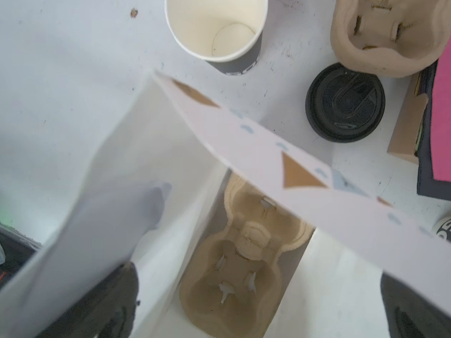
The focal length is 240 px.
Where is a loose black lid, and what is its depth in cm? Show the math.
Position in the image: (344, 103)
Edge pixels: (307, 93), (381, 117)
Size in pixels = sqrt((381 - 307)^2 + (117 - 93)^2) = 78 px
Physical size ≈ 8.6 cm
Distance = focal length * physical size / size in pixels = 240 * 8.6 / 78 = 26.5 cm
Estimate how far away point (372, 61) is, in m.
0.24
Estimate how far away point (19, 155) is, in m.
0.34
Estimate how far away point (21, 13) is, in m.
0.34
